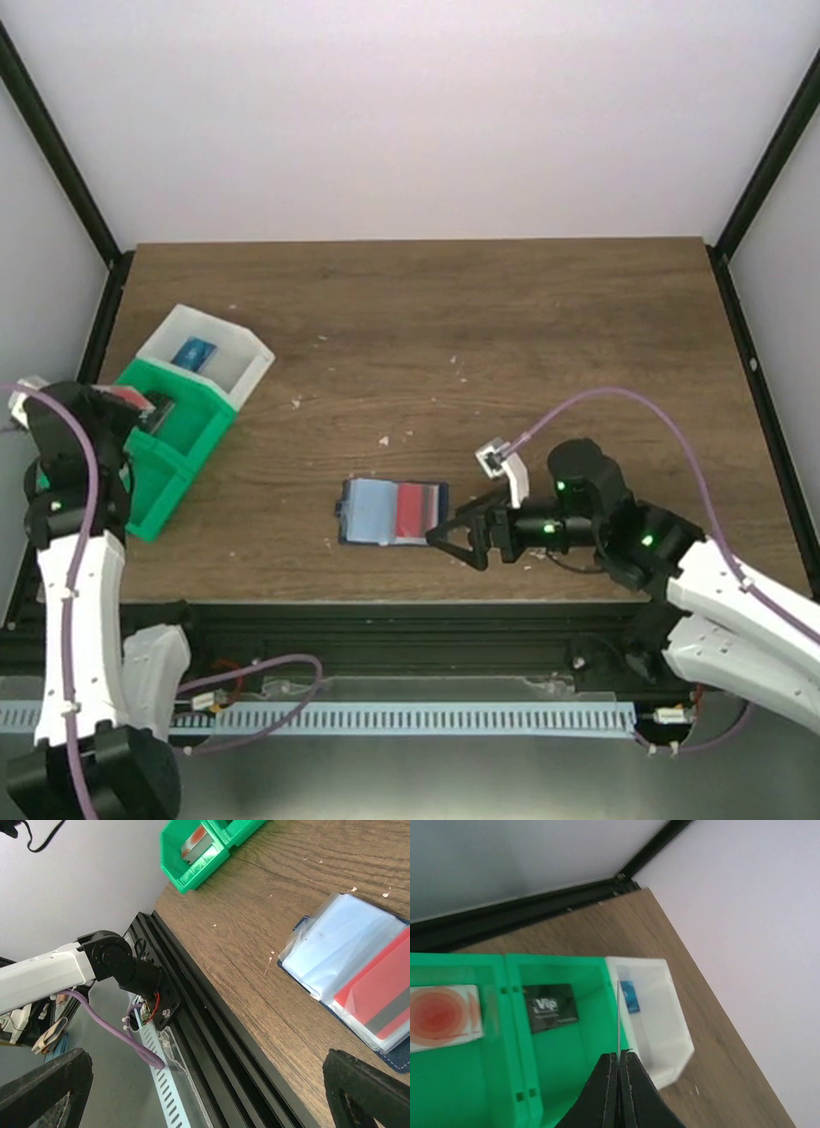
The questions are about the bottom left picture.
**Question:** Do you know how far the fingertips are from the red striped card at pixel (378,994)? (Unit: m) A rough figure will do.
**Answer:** 0.18 m, roughly.

